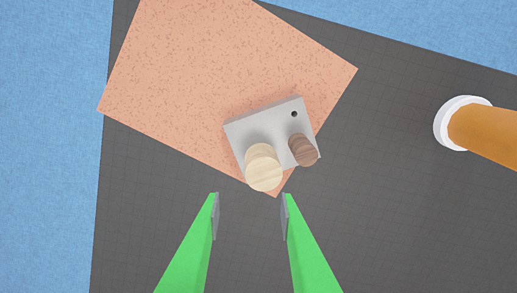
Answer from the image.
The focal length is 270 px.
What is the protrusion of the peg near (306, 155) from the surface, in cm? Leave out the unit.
6.0

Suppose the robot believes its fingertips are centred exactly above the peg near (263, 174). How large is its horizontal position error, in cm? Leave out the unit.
8.6

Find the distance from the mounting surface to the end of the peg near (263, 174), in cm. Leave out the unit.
6.1

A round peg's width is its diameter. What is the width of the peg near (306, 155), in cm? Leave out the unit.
3.0

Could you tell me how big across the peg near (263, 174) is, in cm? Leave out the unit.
5.0

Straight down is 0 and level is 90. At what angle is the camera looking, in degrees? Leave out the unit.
18

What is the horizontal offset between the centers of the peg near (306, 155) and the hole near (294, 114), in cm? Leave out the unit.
4.4

